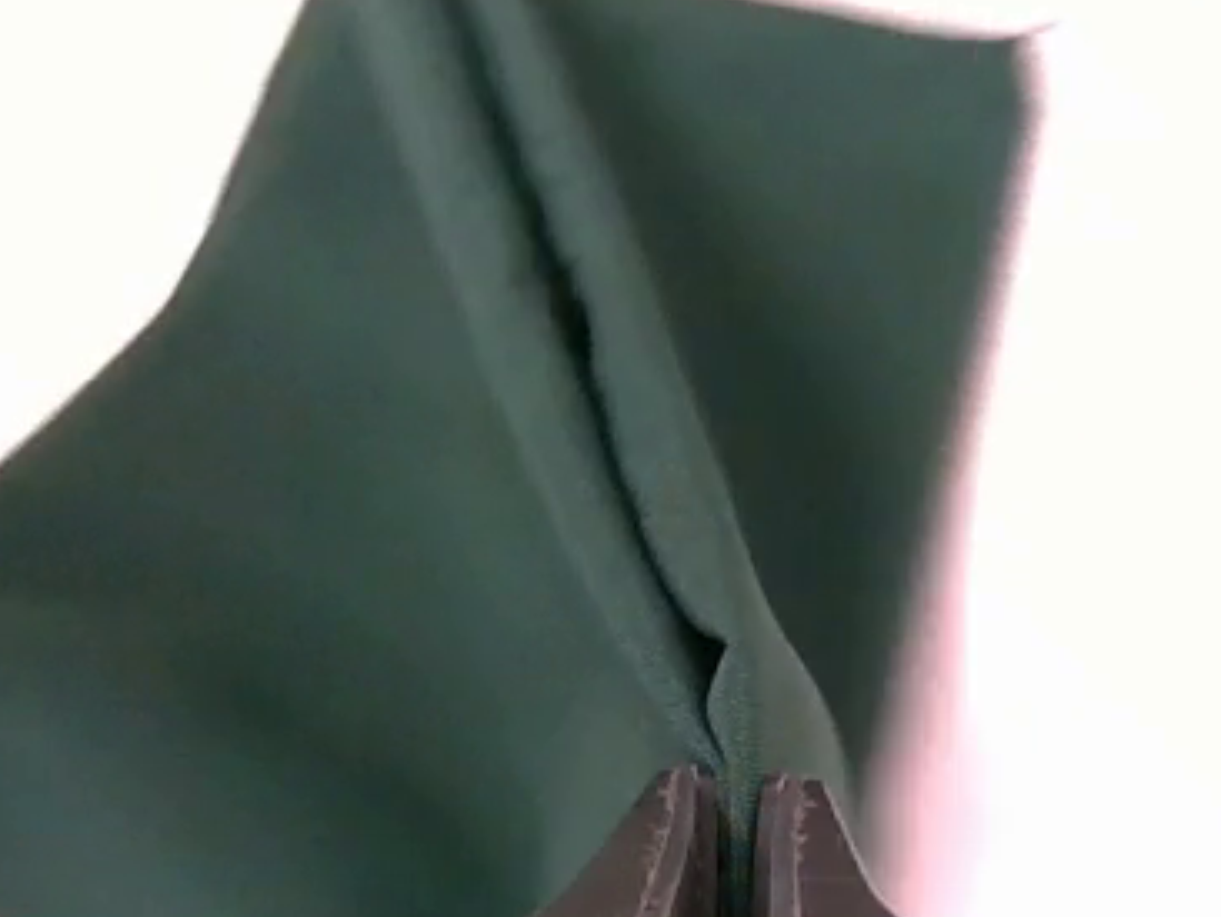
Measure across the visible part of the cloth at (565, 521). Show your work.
Physical size ≈ 21.7 cm
Opposite edges: (100, 377), (902, 626)
Size in the image = √((902 − 100)² + (626 − 377)²) = 840 px
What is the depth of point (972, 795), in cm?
34.9
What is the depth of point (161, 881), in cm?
29.7
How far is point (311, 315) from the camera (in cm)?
32.9
